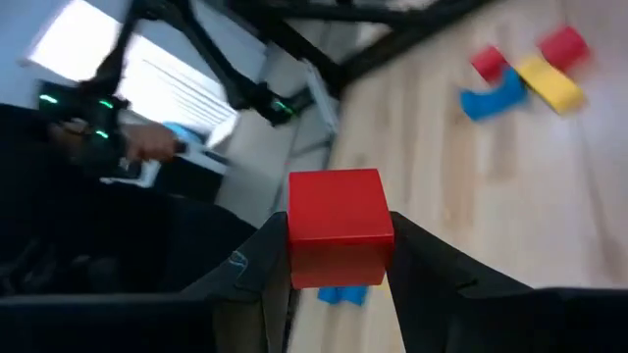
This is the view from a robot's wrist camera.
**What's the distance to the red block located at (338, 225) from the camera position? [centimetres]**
Around 9.0 cm

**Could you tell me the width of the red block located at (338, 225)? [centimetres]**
Around 3.0 cm

